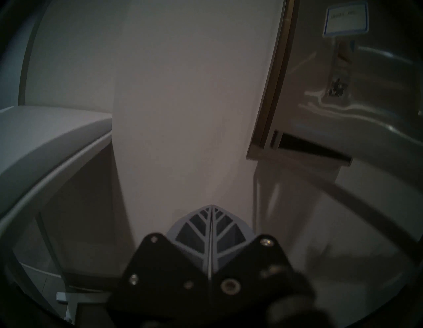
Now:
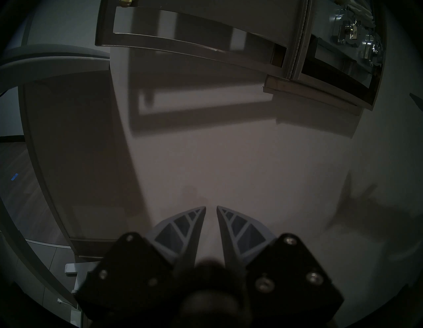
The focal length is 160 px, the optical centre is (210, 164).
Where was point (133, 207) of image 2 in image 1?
[126, 255]
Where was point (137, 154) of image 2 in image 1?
[132, 212]
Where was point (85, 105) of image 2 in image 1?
hidden
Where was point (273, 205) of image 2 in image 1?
hidden
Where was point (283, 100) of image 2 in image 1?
[264, 165]
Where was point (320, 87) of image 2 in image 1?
[296, 157]
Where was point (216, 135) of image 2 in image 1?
[205, 195]
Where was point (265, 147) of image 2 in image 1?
[249, 203]
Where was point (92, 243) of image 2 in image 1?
[82, 276]
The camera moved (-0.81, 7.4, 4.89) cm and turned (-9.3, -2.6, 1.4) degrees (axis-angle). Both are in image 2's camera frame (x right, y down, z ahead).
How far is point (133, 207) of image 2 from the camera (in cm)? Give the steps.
Match in image 1: (126, 255)
Lens distortion: too large to triangulate
Depth ≈ 39.0 cm
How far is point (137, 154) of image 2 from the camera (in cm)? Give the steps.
Match in image 1: (132, 212)
Lens distortion: small
Without the rotation = (132, 212) rotated by (9.3, 2.6, -1.4) degrees = (144, 186)
Shift in y = 186 - 154 = 32 px
Pixels from centre = 186 - 164 = 22 px
Depth = (focal length · move down - pixels from centre · move ahead) / shift = (160 · 7.4 - 22 · 4.89) / 32 = (1184 - 107.58) / 32 = 1076.42 / 32 = 33.6 cm
